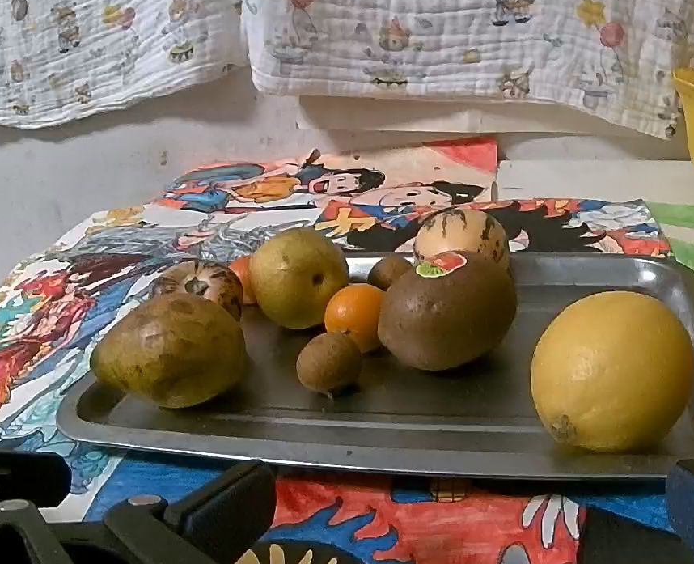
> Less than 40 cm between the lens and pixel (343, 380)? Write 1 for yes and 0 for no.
1
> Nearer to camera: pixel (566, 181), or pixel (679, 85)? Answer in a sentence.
Pixel (679, 85) is closest.
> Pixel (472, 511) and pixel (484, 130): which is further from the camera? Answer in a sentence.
It's pixel (484, 130).
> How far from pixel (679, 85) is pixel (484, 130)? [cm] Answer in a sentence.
They're about 21.8 cm apart.
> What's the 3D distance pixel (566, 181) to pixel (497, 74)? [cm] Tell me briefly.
Straight line: 12.8 cm.
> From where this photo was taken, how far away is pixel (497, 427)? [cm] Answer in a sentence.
I'd estimate 22.7 cm.
